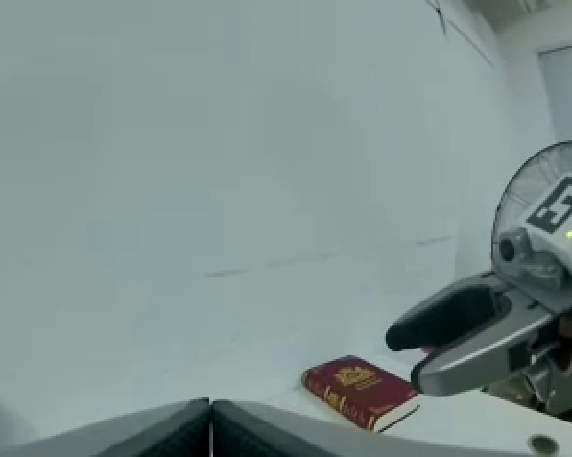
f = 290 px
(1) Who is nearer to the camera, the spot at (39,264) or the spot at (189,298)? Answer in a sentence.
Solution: Between the spot at (39,264) and the spot at (189,298), the lens is nearest to the spot at (39,264).
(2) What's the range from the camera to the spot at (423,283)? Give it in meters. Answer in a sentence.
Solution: The spot at (423,283) has a depth from the camera of 0.984 m.
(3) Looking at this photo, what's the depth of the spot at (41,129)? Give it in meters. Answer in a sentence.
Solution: The distance from the camera to the spot at (41,129) is 0.344 m.
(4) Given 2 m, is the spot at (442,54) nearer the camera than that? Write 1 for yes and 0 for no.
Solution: 1
